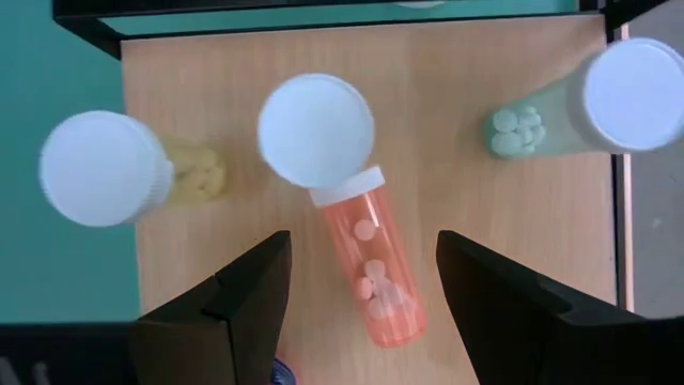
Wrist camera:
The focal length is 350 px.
In this image, the depth of the surface at column 214, row 282 is roughly 0.071 m.
In this image, the depth of the yellowish bottle seen at column 107, row 169 is roughly 0.077 m.
In this image, the depth of the teal bottle seen at column 631, row 96 is roughly 0.080 m.
In this image, the depth of the surface at column 70, row 186 is roughly 0.075 m.
In this image, the depth of the surface at column 243, row 350 is roughly 0.064 m.
In this image, the depth of the surface at column 253, row 48 is roughly 0.140 m.
From the viewpoint of this photo, the surface at column 524, row 118 is 0.122 m away.
Measured from the camera, the surface at column 404, row 247 is 0.142 m away.
